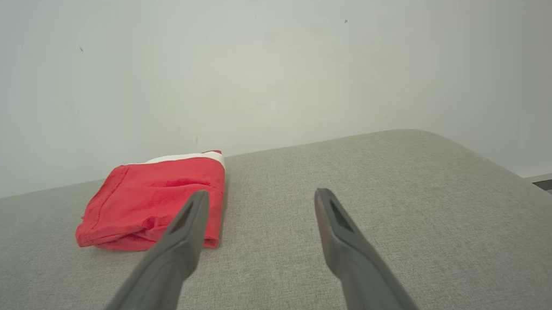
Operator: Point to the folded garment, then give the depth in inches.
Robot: column 151, row 202, 11.5 inches
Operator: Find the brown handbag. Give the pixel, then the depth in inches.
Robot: No brown handbag visible.
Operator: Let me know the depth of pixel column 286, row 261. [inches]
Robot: 9.4 inches.
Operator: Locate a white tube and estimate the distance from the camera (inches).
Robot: No white tube in this image.
